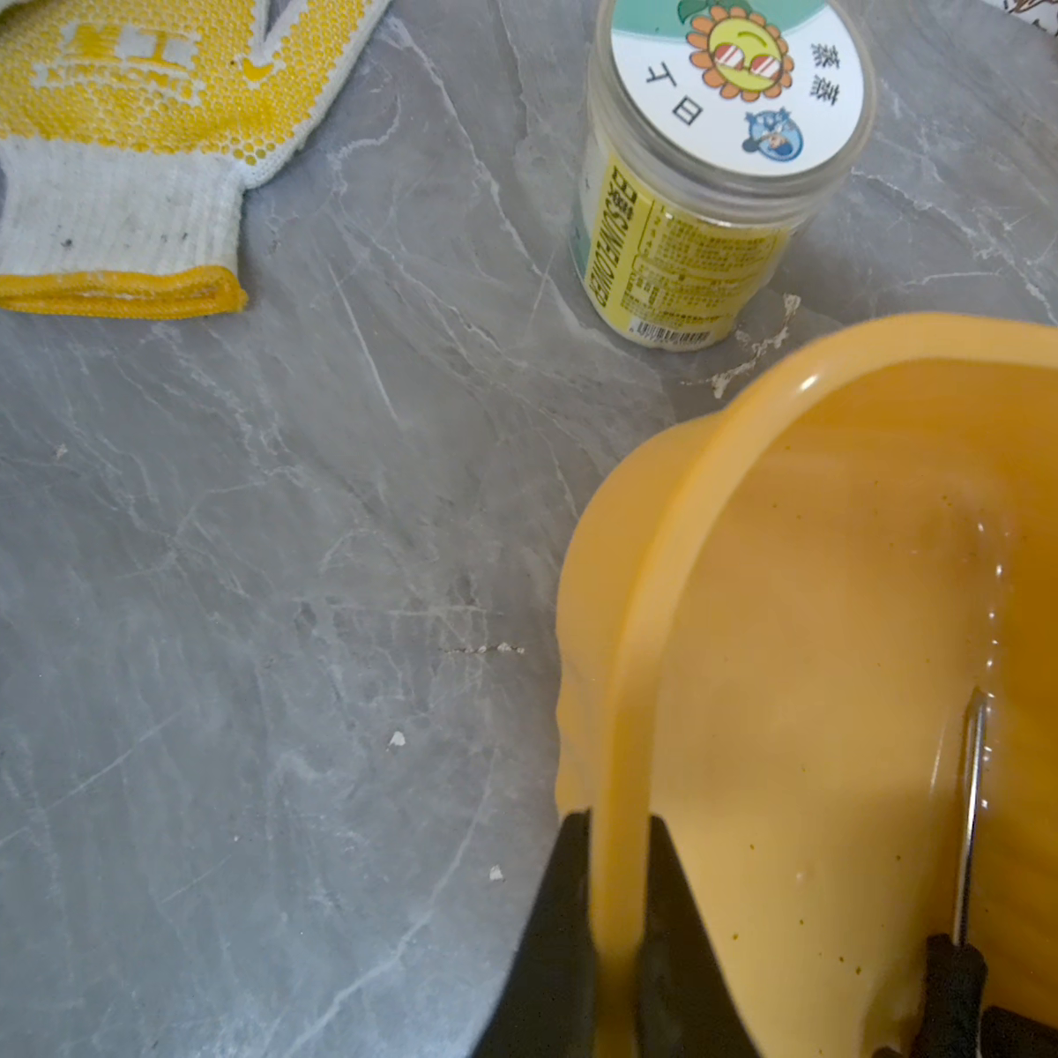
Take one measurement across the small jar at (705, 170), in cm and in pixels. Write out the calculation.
Actual span ≈ 7.3 cm
Endpoints: (585, 159), (840, 183)
Span in pixels = √((840 − 585)² + (183 − 159)²) = 256 px
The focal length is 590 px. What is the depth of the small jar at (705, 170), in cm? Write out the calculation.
Distance = focal length × actual span ÷ span in pixels = 590 × 7.3 ÷ 256 = 16.8 cm
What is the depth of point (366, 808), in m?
0.177
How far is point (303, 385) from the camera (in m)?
0.202
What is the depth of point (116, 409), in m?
0.189
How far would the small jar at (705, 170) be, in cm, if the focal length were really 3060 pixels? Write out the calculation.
Distance = focal length × actual span ÷ span in pixels = 3060 × 7.3 ÷ 256 = 87.3 cm
